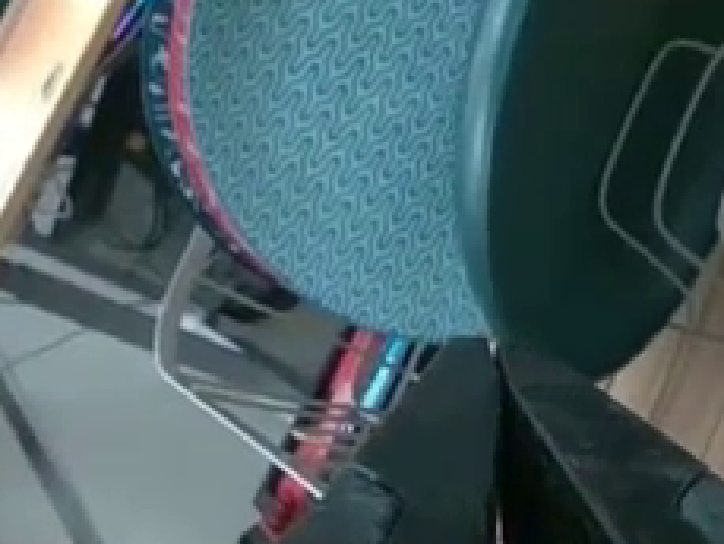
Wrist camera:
Between the point at (406,469) and the point at (83,302), the more distant from the lens is the point at (83,302).
The segment joining the point at (434,194) and the point at (83,302) has a length of one thousand seven hundred twenty-two millimetres.
In the depth comparison of the point at (222,295) and the point at (267,121), the closer one is the point at (267,121).
The distance separating the point at (406,469) and the point at (267,121) is roughly three hundred twenty-four millimetres.
Ranking the point at (175,529) and the point at (434,194) by depth, the farther comes out as the point at (175,529).
Measured from the camera, the point at (456,61) is four hundred six millimetres away.
